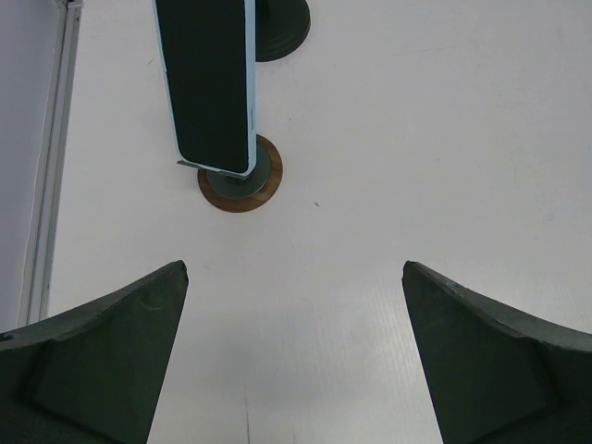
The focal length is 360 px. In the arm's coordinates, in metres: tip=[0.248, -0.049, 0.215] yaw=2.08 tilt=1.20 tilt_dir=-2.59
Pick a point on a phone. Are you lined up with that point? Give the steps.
Phone: pixel (206, 36)
Spot straight below the gripper: (320, 311)
Gap right in the picture ≈ -0.068 m
Gap up in the picture ≈ 0.175 m
Picture right, in the arm's axes = (cos(yaw), sin(yaw)) = (cos(2.08), sin(2.08)) = (-0.487, 0.873)
Picture up, in the arm's axes = (-sin(yaw), cos(yaw)) = (-0.873, -0.487)
Move = gap right × picture right + gap up × picture up = -0.068 × (-0.487, 0.873) + 0.175 × (-0.873, -0.487) = (-0.120, -0.145) m
Target = tip + move = (0.248, -0.049) + (-0.120, -0.145) = (0.128, -0.194) m
Distance to move = √((-0.120)² + (-0.145)²) = 0.188 m
Lined up (within 0.02 m)? 0.188 ≥ 0.02, so no
